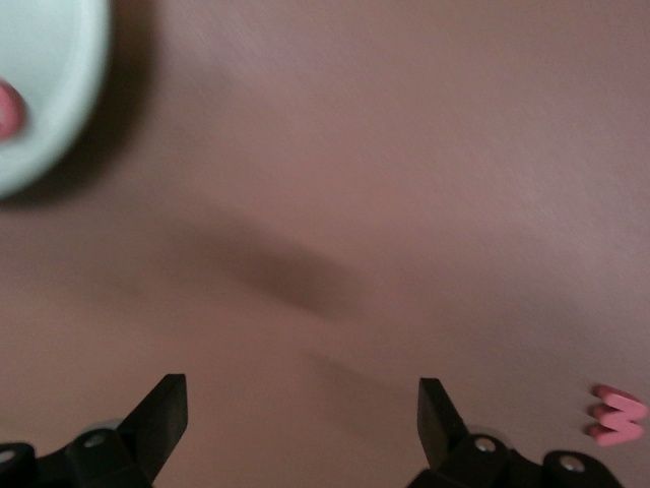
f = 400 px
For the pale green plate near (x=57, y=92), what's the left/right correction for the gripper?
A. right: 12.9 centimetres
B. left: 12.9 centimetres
B
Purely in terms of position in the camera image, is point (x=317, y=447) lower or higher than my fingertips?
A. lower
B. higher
A
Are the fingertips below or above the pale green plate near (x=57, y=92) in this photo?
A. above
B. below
B
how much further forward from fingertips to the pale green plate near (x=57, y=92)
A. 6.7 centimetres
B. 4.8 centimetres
B
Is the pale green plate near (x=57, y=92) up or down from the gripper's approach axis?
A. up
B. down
A
